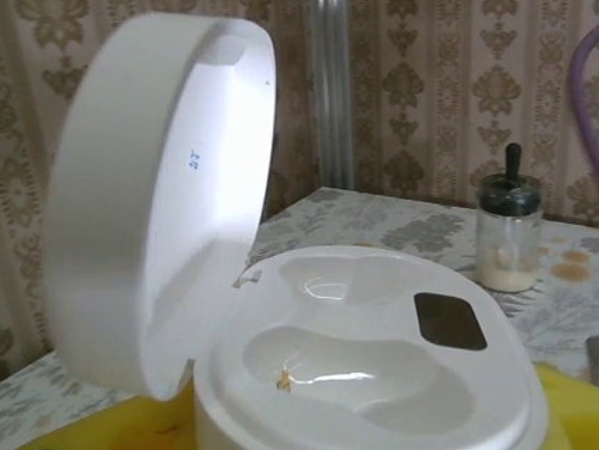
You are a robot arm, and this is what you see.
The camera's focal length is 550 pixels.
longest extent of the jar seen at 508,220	12 cm.
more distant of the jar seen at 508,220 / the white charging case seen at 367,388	The jar.
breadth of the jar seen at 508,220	6 cm.
